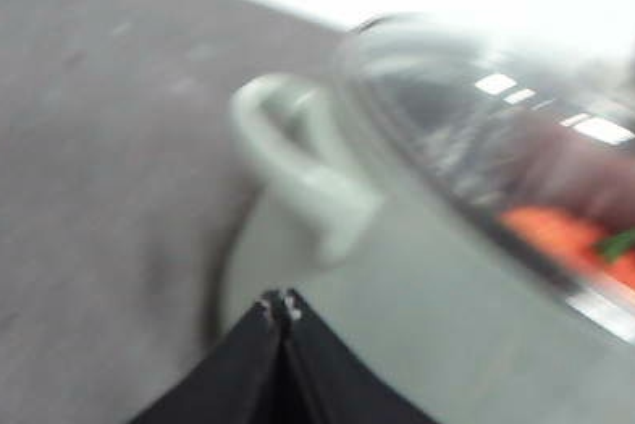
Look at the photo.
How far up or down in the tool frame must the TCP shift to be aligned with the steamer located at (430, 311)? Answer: 4.0 cm down
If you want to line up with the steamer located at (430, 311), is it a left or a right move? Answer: Right
